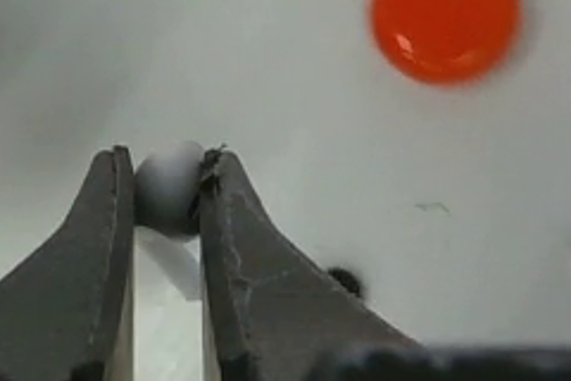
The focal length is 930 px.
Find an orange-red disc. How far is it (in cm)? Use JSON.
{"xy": [448, 1], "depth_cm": 30.3}
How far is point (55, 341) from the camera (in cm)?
7.6
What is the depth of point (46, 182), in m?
0.346
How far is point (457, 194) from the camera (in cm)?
30.1
